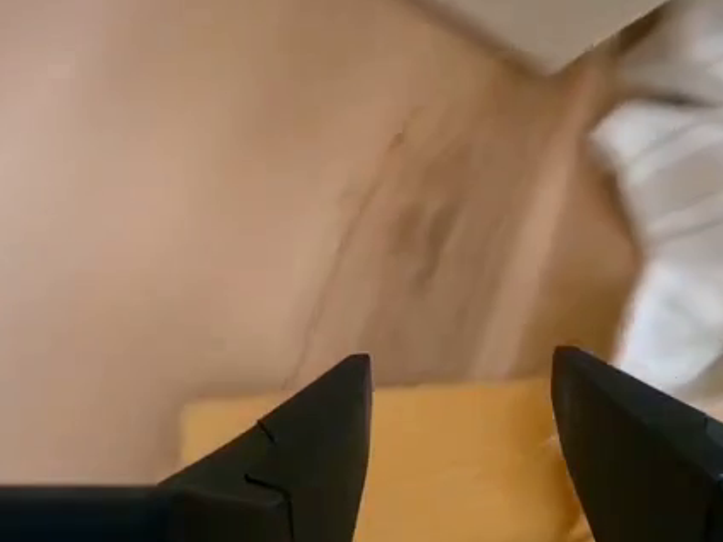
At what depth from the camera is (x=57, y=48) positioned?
0.168 meters

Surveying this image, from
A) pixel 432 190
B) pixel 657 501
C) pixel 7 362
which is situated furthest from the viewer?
pixel 432 190

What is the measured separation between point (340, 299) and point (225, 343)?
0.040 meters

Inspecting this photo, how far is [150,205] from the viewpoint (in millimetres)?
174

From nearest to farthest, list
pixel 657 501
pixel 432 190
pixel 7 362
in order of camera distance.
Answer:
pixel 657 501, pixel 7 362, pixel 432 190

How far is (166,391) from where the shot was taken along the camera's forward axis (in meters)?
0.170

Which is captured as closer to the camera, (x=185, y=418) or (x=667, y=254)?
(x=185, y=418)

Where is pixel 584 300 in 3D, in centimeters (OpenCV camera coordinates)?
(9.4, 1.3, 22.6)

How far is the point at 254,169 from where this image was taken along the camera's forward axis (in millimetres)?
186

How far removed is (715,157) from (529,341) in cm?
12.1

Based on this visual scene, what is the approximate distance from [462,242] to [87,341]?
0.131 meters

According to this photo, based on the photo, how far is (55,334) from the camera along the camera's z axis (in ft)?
0.532

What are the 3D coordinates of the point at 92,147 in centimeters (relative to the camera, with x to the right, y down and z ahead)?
(-7.9, -3.6, 16.9)

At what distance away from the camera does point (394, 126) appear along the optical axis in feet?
0.676

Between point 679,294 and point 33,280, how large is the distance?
0.244 metres

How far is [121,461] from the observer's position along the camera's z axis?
0.540 feet

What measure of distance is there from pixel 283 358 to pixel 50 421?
6.7 cm

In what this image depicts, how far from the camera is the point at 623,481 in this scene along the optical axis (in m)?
0.074

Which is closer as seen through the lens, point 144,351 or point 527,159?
point 144,351

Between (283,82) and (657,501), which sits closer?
(657,501)

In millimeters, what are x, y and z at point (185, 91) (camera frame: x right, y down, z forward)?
(-55, -57, 180)

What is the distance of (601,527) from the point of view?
0.081 m

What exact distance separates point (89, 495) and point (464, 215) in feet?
0.624
